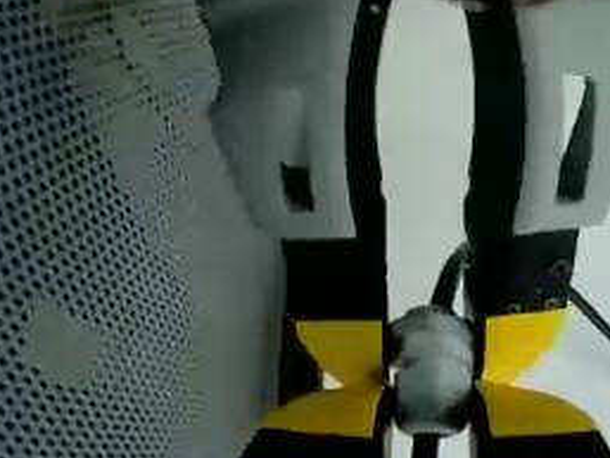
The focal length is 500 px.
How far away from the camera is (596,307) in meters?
0.27

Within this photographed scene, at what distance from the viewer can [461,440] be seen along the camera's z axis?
236 mm

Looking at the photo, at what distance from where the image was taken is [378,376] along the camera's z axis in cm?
12.1

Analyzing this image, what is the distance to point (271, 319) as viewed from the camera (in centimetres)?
25.4

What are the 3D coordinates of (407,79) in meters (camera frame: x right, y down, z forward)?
(0.064, -0.096, 0.308)

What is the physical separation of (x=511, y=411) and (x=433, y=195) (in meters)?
0.20

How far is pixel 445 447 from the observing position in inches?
9.22

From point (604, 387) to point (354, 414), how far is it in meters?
0.24

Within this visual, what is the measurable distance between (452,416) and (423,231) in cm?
17.4

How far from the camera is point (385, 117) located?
0.29m

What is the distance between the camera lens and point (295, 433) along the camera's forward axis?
0.292 feet

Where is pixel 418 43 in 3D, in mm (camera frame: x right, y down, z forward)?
(74, -126, 319)

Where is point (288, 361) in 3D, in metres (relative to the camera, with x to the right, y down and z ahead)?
(-0.011, 0.066, 0.247)

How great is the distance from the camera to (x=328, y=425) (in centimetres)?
9.1

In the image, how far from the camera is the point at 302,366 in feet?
0.81

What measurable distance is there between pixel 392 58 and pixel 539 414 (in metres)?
0.27
